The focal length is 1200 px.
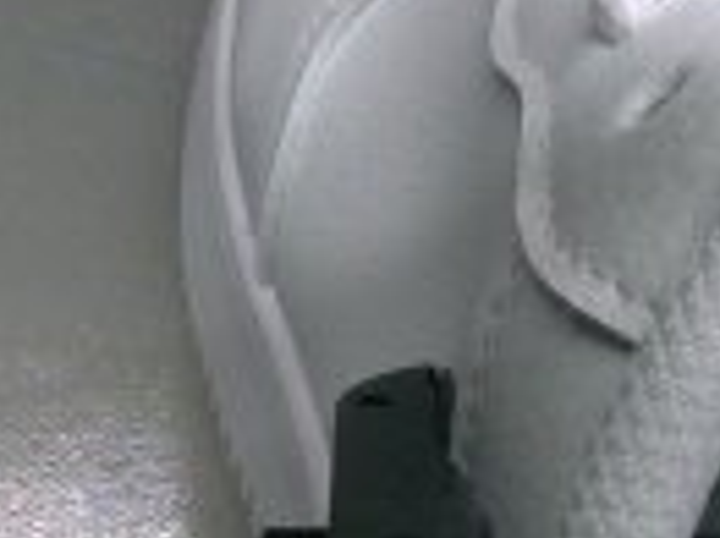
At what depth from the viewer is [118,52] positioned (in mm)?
209

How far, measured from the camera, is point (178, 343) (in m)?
0.178

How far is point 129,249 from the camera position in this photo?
0.609ft

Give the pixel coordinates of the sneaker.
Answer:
(420, 85)

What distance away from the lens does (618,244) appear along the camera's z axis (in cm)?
8.8

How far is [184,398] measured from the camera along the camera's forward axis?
0.173 m

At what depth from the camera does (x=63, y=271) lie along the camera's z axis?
181 mm
